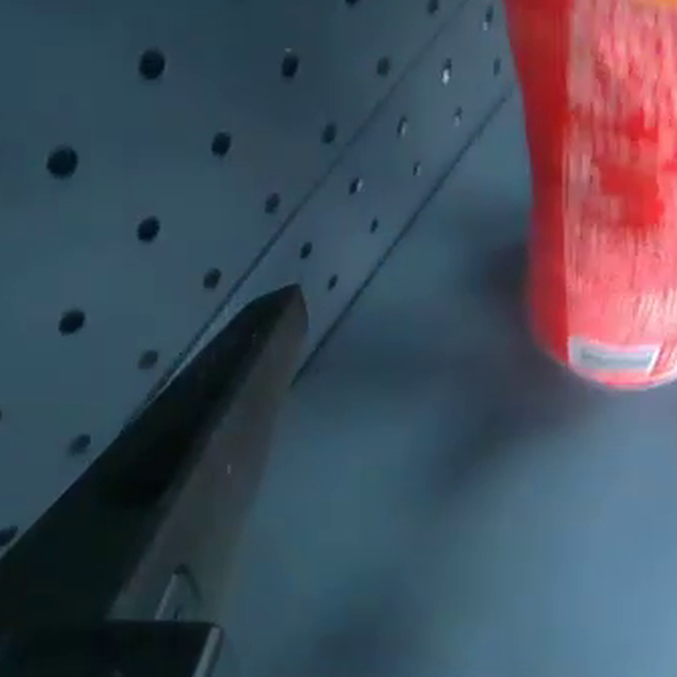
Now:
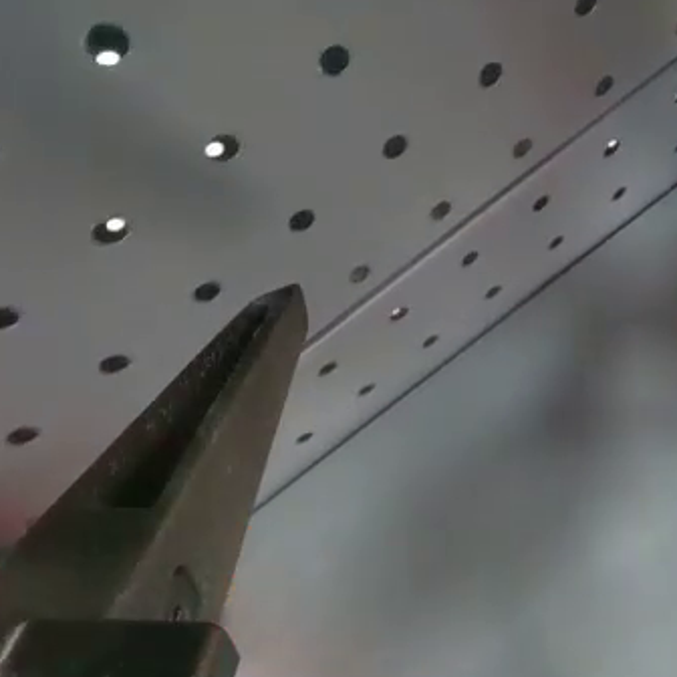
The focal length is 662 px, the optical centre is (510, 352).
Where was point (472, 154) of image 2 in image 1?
[225, 221]
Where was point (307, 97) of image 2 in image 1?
[40, 206]
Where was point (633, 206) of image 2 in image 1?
[392, 233]
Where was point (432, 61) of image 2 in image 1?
[159, 145]
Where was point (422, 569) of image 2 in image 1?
[301, 629]
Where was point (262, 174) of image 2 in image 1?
[12, 291]
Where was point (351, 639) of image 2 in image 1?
out of view
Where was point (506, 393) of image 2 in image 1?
[330, 435]
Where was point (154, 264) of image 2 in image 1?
out of view
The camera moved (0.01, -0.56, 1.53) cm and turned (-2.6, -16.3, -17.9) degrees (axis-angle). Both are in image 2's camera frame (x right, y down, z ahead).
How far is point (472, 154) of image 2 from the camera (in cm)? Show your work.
Match in image 1: (225, 221)
Lens distortion: small
Corrected for the turn = (225, 221) rotated by (2.6, 16.3, 17.9) degrees = (478, 151)
Parallax in x = 478 - 472 = 6 px, too small to triangulate
Estimated depth ≈ 15.3 cm
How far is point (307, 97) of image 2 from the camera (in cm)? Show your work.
Match in image 1: (40, 206)
Lens distortion: too large to triangulate
Estimated depth ≈ 11.8 cm
